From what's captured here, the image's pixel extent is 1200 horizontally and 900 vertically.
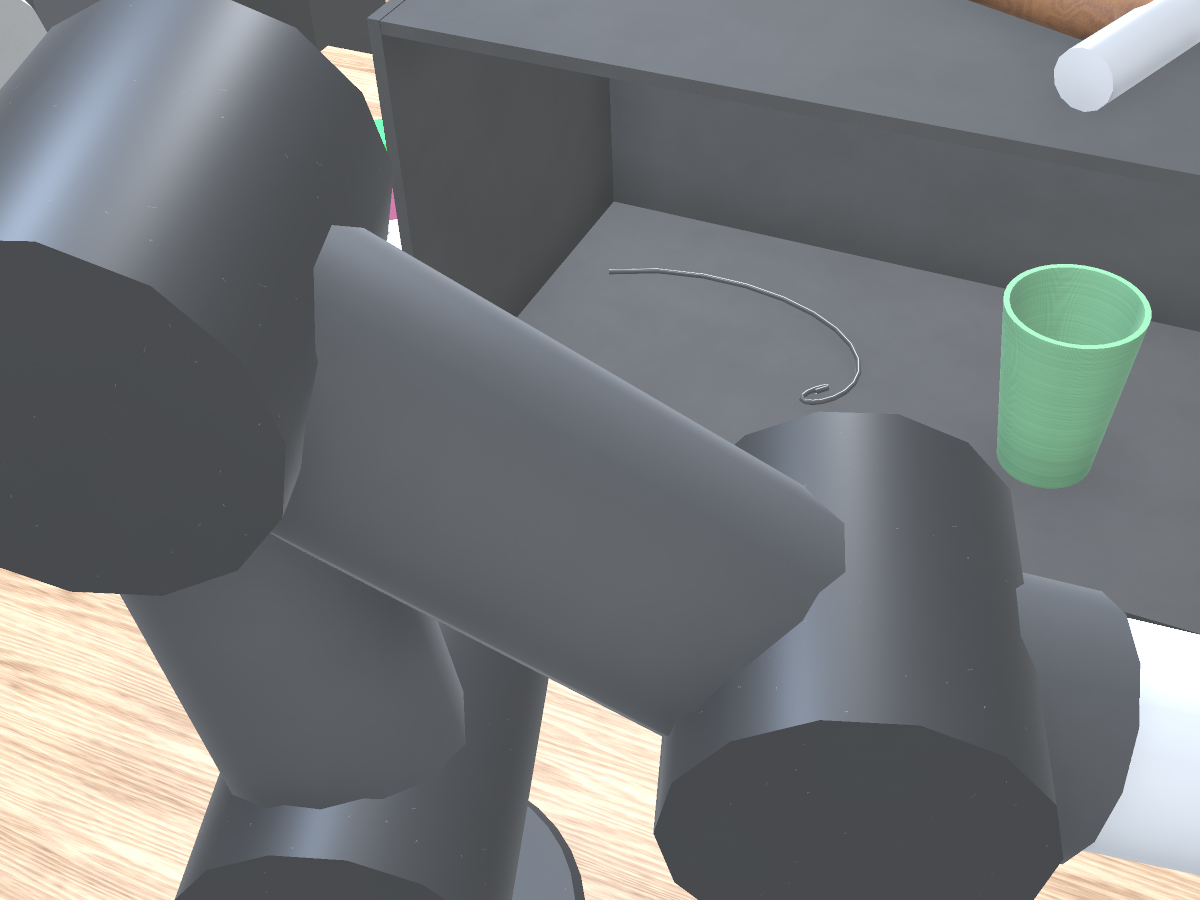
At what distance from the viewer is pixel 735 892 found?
0.420 meters

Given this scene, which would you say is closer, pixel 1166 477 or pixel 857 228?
pixel 1166 477

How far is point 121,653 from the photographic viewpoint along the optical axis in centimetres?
72.8

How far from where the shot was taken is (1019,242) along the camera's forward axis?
2.918ft

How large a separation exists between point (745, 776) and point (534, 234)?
0.568 meters

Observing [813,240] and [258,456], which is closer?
[258,456]

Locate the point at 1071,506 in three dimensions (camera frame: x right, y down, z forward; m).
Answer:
(0.245, 0.029, 0.770)

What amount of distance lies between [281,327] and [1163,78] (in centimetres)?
43.5

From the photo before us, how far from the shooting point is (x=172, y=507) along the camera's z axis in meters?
0.351

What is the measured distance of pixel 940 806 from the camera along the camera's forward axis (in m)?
0.383

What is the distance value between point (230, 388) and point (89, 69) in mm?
96

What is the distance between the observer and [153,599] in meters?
0.403

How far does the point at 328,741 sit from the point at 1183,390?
58.0 cm

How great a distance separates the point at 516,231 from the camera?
34.58 inches

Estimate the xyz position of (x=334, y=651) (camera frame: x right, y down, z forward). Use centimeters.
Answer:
(-7.6, 5.8, 42.5)

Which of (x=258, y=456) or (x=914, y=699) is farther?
(x=914, y=699)

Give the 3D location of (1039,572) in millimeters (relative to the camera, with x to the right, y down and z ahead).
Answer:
(218, 61, 736)

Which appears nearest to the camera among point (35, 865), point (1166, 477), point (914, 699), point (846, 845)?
point (914, 699)

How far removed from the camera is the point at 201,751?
2.237 ft

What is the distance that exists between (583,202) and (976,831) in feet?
2.085

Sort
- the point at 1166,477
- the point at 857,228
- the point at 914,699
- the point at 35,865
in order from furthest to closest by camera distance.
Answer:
1. the point at 857,228
2. the point at 1166,477
3. the point at 35,865
4. the point at 914,699

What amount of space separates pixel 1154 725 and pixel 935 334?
0.489 m

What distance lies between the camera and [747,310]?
90.7 cm
